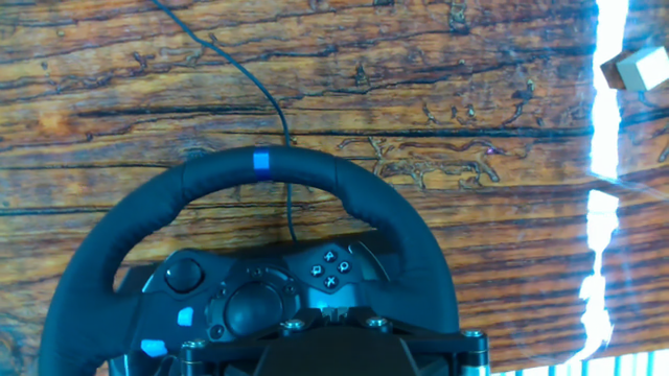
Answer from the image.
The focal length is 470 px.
The camera sees the surface at column 496, row 261 at a depth of 518 mm.
The distance between the lens and the surface at column 589, row 117 is 489 mm.
Of the surface at column 42, row 115 and the surface at column 174, row 172, the more remote from the camera is the surface at column 42, row 115.
distance from the surface at column 496, row 261 to the surface at column 174, row 172 is roughly 347 mm
